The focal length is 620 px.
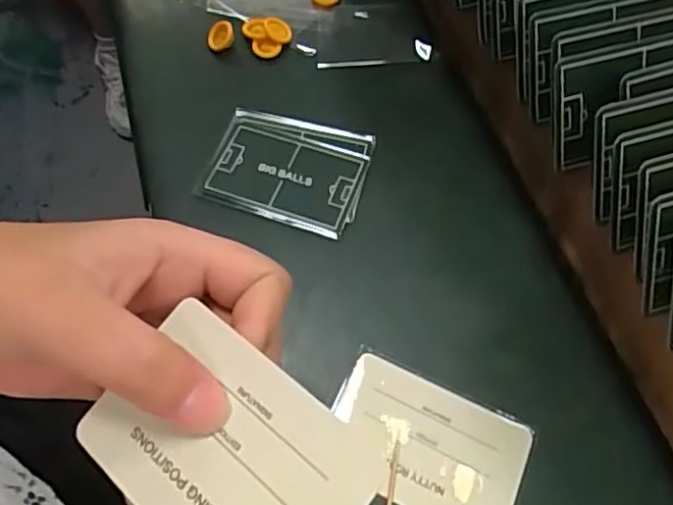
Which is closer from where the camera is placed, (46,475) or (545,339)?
(545,339)

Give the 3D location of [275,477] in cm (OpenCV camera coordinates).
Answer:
(-1.7, 6.1, 18.0)

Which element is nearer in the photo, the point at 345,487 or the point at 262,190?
the point at 345,487

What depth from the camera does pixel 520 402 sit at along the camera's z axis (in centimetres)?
30.3

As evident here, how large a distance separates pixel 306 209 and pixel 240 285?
0.134 m

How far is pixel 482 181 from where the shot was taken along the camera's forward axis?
0.346 meters

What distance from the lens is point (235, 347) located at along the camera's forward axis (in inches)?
7.84

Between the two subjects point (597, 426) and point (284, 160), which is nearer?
point (597, 426)

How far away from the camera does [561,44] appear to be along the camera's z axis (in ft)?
0.850

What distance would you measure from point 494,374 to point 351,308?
76mm

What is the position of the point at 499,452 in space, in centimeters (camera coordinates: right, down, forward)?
(7.2, 8.7, 29.0)

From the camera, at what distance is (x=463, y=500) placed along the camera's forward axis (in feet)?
0.919

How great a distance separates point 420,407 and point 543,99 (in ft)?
0.507

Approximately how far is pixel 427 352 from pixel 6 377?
185 mm

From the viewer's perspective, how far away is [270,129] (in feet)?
1.215

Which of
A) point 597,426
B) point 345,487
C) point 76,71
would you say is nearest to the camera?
point 345,487

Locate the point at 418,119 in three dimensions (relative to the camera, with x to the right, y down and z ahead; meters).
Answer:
(0.051, -0.084, 0.380)

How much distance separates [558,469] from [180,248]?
19.4cm

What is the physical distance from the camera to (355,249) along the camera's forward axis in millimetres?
333

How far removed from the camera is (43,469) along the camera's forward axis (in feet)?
1.293

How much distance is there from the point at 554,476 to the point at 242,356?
16.6cm

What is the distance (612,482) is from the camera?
0.934 ft

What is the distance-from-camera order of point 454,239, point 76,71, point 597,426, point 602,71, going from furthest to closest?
point 76,71, point 454,239, point 597,426, point 602,71
